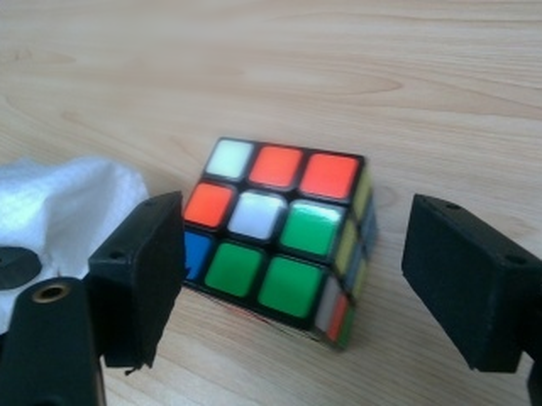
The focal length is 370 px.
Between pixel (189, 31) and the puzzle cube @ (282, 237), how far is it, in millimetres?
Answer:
About 225mm.
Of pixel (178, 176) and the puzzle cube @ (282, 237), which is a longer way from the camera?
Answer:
Pixel (178, 176).
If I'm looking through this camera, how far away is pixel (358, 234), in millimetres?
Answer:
About 129mm.
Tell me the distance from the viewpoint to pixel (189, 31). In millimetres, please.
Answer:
About 277mm.
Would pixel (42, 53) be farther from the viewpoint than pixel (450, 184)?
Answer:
Yes.
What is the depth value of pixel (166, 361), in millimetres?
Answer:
About 165mm.
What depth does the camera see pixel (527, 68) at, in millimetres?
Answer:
About 174mm.
